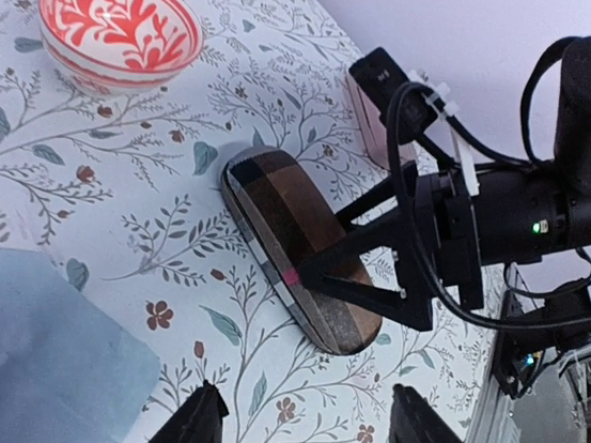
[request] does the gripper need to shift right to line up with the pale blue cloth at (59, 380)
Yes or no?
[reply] No
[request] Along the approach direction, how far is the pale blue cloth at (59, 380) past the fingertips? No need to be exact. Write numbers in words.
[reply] Twenty-four millimetres
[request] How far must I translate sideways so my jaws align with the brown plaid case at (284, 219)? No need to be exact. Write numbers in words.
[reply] Left thirteen millimetres
